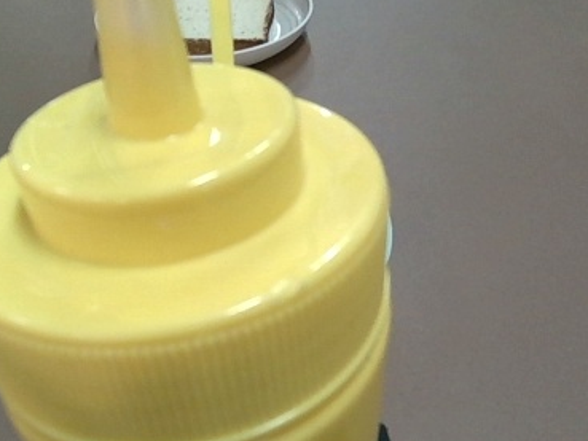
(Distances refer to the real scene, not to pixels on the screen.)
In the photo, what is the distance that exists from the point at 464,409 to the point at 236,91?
0.812ft

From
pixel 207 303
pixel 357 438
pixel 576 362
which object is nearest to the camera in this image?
pixel 207 303

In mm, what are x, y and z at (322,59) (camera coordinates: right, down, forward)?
(25, -142, 547)

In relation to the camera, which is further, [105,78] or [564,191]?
[564,191]

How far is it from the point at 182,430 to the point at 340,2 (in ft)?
2.039

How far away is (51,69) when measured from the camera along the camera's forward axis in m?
0.541

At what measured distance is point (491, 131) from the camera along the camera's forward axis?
461mm

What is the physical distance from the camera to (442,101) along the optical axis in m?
0.493

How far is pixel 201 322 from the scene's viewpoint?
63 mm

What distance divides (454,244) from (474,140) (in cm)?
11.4

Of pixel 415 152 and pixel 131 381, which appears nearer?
pixel 131 381

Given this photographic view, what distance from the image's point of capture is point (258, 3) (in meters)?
0.592

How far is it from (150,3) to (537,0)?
25.82 inches

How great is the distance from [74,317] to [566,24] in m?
0.633

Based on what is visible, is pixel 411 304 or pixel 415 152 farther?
pixel 415 152

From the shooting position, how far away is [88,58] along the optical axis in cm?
55.5

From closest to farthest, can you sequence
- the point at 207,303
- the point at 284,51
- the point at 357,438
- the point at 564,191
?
the point at 207,303 < the point at 357,438 < the point at 564,191 < the point at 284,51

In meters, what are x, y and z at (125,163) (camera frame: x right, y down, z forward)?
(-0.019, -0.007, 0.071)

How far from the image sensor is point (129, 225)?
0.218 ft

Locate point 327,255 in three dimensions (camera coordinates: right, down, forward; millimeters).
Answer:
(4, 4, 70)

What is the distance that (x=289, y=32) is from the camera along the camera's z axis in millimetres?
528

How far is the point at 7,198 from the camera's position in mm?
78
